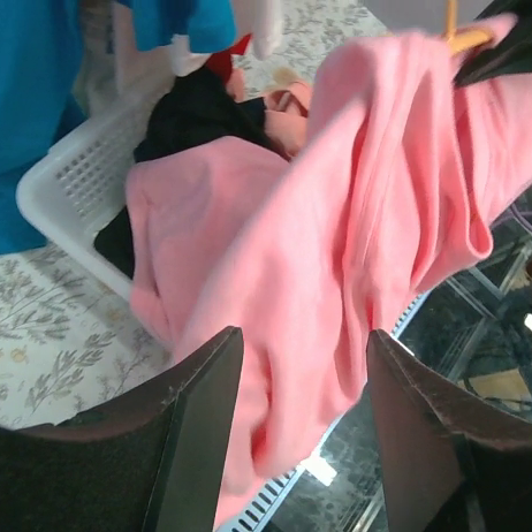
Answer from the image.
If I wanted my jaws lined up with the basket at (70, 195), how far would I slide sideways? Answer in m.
Around 0.25 m left.
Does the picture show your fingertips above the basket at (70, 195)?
No.
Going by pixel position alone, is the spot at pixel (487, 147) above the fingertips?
Yes.
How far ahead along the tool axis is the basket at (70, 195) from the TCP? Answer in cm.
Approximately 29 cm.
